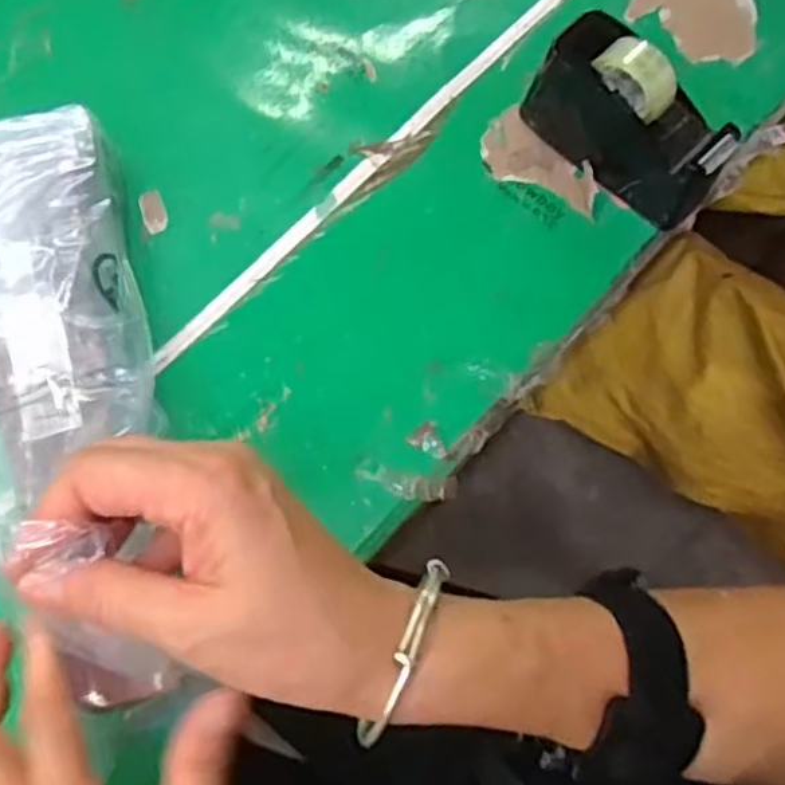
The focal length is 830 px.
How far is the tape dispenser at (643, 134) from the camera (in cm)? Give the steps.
Endpoints: (545, 55), (715, 181)
Real span ≈ 11.6 cm
Apparent span = √((715 − 545)² + (181 − 55)²) = 212 px
Distance from the camera = focal length × real span ÷ apparent span = 830 × 11.6 ÷ 212 = 45.4 cm
